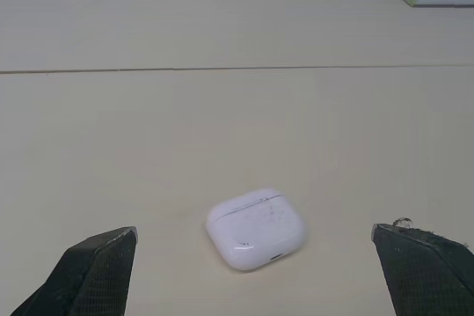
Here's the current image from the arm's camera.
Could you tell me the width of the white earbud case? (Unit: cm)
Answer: 5.0 cm
